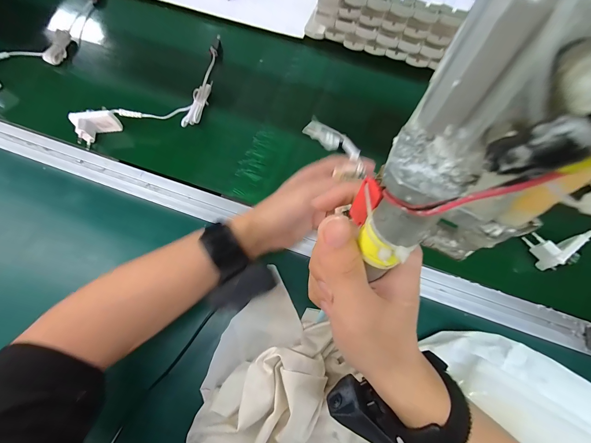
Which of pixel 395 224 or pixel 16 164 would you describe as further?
pixel 16 164

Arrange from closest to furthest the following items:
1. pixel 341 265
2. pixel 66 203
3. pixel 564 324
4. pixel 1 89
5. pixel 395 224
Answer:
pixel 395 224
pixel 341 265
pixel 564 324
pixel 66 203
pixel 1 89

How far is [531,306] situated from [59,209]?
673 millimetres

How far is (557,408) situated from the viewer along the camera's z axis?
268 millimetres

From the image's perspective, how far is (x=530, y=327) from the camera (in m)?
0.35

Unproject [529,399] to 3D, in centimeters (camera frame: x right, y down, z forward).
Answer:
(24.1, 18.4, 28.0)

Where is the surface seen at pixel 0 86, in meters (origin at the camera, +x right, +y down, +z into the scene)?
(-0.507, -0.232, 0.467)

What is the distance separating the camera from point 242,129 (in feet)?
1.47

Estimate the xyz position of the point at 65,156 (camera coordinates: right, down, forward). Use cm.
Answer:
(-35.2, -10.0, 41.6)

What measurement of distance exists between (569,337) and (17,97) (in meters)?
0.94

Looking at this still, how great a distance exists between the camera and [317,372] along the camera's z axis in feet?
0.91

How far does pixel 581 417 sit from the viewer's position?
10.28 inches

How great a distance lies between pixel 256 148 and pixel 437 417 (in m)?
0.39

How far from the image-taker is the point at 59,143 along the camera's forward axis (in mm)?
416

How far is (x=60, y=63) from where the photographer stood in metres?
0.49

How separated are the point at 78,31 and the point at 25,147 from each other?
0.28 meters

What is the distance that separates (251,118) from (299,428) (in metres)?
0.42

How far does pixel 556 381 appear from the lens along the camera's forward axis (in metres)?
0.28

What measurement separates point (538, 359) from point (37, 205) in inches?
26.04

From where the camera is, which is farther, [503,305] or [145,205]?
[145,205]

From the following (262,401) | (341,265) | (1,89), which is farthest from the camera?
(1,89)

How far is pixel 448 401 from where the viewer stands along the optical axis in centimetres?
17.9

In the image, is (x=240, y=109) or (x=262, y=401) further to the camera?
(x=240, y=109)
